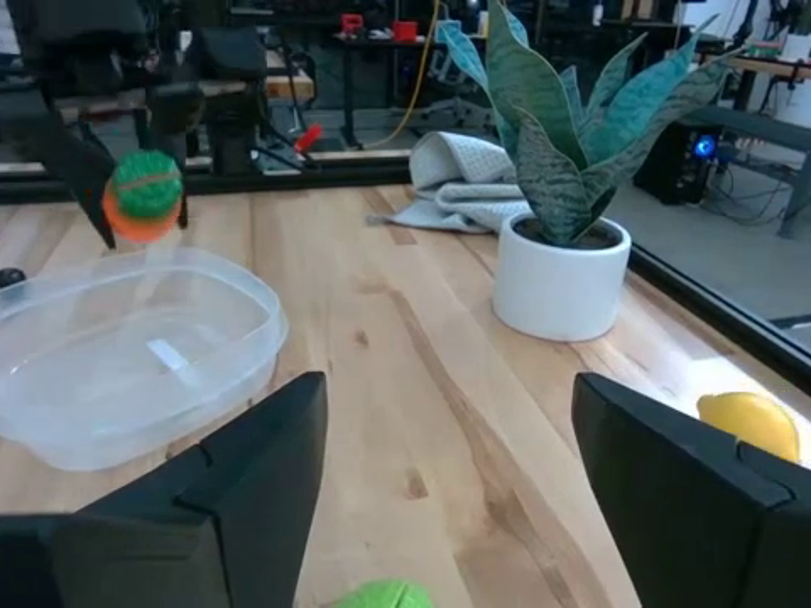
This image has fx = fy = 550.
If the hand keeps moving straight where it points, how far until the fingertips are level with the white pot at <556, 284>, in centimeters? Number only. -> 28.1
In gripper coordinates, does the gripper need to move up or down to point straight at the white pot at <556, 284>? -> down
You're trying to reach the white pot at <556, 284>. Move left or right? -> right
